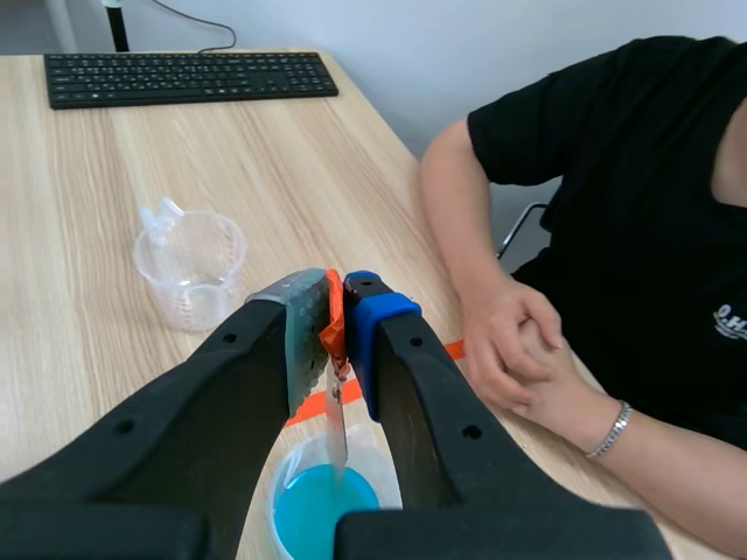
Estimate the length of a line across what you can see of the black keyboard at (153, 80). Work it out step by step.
Physical size ≈ 41.1 cm
Endpoints: (47, 82), (331, 77)
Apparent size = √((331 - 47)² + (82 - 77)²) = 284 px
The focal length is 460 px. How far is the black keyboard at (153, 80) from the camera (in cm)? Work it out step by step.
Distance = focal length × physical size / apparent size = 460 × 41.1 / 284 = 66.6 cm
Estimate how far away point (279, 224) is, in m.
0.562
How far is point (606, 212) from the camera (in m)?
0.554
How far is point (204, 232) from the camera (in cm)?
44.3
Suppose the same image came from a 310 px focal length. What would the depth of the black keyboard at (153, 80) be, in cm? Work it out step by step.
Distance = focal length × physical size / apparent size = 310 × 41.1 / 284 = 44.9 cm
